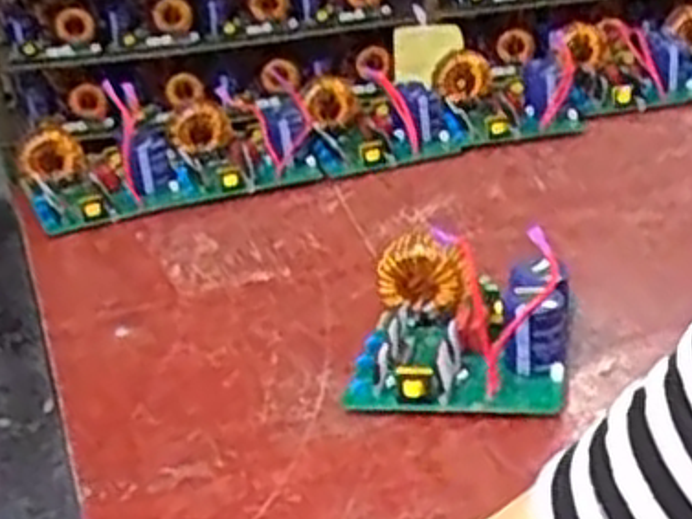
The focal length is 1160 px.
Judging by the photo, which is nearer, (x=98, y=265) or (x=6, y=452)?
(x=6, y=452)

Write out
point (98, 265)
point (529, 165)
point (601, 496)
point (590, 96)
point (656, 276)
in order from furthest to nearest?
point (590, 96)
point (529, 165)
point (98, 265)
point (656, 276)
point (601, 496)

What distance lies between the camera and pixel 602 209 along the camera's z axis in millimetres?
900

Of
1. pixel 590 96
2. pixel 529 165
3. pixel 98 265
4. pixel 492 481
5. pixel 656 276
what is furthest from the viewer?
pixel 590 96

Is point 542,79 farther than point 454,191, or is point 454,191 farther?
point 542,79

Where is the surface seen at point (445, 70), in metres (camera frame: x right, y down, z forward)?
(0.096, -0.182, 1.144)

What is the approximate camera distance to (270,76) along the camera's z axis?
1728mm

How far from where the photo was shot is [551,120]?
3.566ft

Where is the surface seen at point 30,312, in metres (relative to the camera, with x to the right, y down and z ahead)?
(-0.226, 0.039, 0.836)

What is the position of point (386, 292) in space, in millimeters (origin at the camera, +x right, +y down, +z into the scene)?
(25, 21, 725)

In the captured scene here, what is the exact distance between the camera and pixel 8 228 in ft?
3.455

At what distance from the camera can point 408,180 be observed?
3.361ft

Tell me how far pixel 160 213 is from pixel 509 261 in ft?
1.085

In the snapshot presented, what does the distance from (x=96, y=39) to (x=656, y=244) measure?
1.111 meters

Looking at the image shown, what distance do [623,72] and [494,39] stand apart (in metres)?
0.536

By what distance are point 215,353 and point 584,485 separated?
1.562 feet

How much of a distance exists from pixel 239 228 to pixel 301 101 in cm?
17.9

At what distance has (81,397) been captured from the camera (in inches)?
27.79

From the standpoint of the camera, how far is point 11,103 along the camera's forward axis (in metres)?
1.715

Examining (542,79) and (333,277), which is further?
(542,79)

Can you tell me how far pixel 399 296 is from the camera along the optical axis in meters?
0.724

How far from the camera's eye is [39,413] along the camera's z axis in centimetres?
70.3

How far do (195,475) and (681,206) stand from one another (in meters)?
0.467
